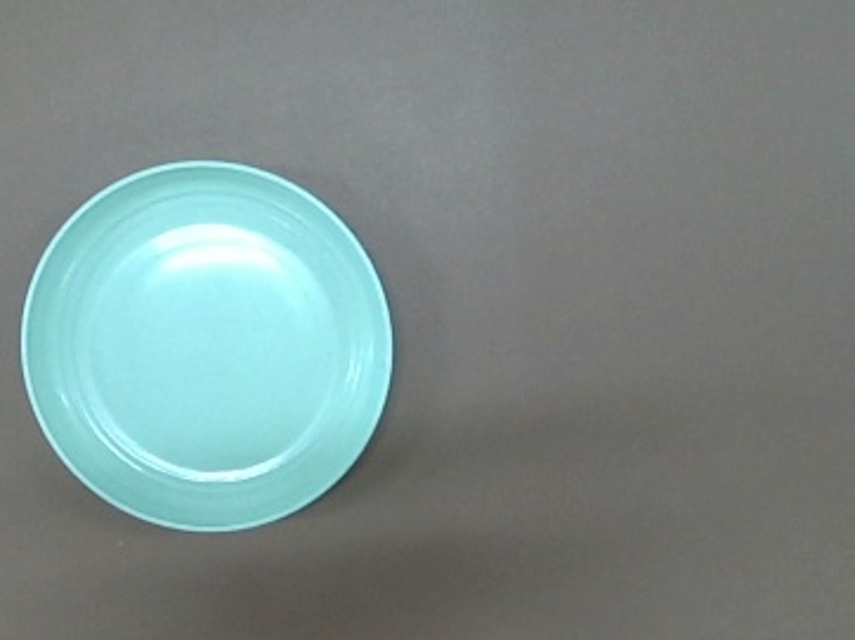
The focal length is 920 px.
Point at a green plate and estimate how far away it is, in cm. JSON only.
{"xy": [209, 320], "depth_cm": 50.2}
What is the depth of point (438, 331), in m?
0.506
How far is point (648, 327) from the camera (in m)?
0.503
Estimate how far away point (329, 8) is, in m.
0.484
